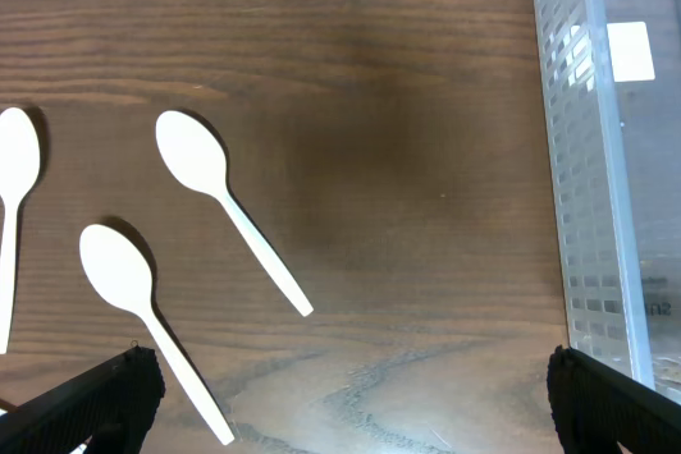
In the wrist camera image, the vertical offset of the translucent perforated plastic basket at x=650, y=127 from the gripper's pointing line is 7 mm up.
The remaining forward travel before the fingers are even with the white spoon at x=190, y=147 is 217 mm.
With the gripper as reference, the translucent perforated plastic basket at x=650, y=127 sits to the right.
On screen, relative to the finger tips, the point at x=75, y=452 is lower.
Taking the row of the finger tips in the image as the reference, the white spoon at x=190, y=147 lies above it.
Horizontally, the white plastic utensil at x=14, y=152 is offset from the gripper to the left.
